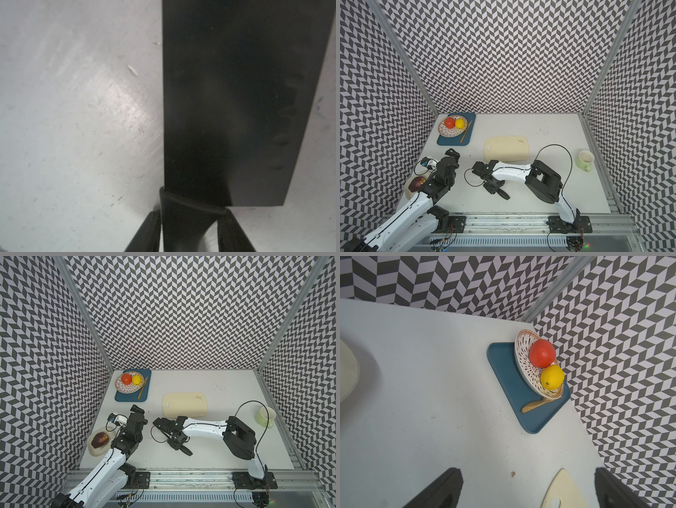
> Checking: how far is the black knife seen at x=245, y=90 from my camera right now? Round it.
From the viewpoint of this photo, the black knife seen at x=245, y=90 is 0.07 m away.
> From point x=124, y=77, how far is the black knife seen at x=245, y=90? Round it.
The vector from point x=124, y=77 to the black knife seen at x=245, y=90 has a length of 0.05 m.
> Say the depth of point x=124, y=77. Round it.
From the viewpoint of this photo, point x=124, y=77 is 0.07 m away.
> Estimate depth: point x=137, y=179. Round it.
From the viewpoint of this photo, point x=137, y=179 is 0.09 m away.
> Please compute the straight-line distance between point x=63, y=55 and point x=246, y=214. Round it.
In the real scene, point x=63, y=55 and point x=246, y=214 are separated by 0.12 m, point to point.
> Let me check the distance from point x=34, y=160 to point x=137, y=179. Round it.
distance from point x=34, y=160 to point x=137, y=179 is roughly 0.06 m
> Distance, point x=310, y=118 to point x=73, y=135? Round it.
Between point x=310, y=118 and point x=73, y=135, the distance is 0.11 m.
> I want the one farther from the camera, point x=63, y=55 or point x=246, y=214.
Of point x=63, y=55 and point x=246, y=214, the more remote from the camera is point x=246, y=214.
